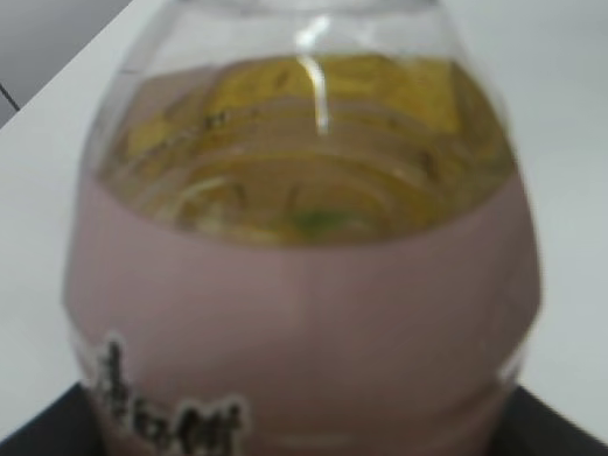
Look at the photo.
farther target (the point at <545, 82>, the point at <25, 146>): point at <25, 146>
the point at <445, 28> or the point at <579, 116> in front: point at <579, 116>
camera range to the point at <5, 335> (centimetres): 33.9
range to the point at <605, 92> (centimetres): 36.2
the point at <49, 203> depth (centimetres): 40.0
the point at <5, 335>–the point at <579, 116> distance (centimetres): 37.0
